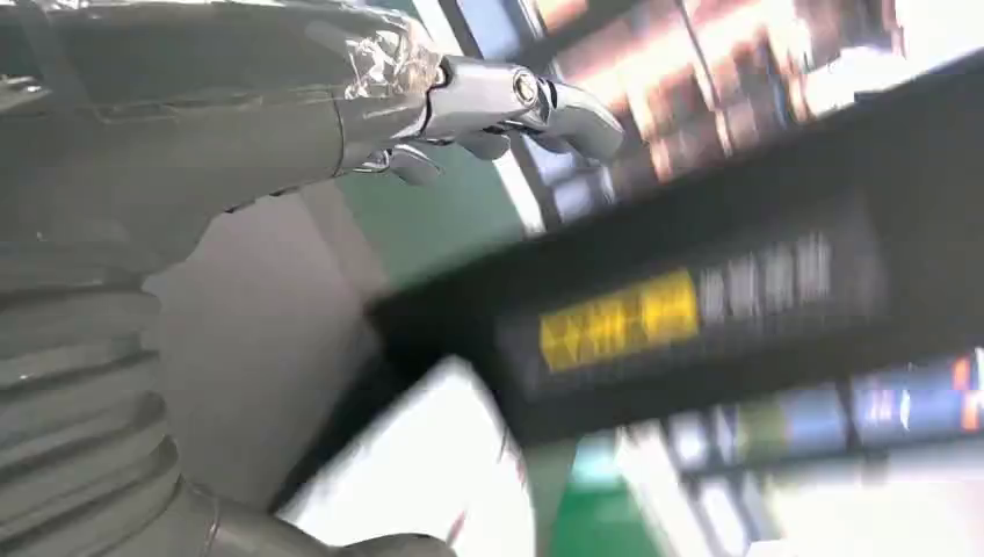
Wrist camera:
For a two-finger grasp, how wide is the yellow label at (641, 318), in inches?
Around 1.3 inches across.
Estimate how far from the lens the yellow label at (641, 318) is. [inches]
The depth is 9.7 inches.
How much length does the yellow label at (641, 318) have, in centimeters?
That's around 8.7 centimeters.
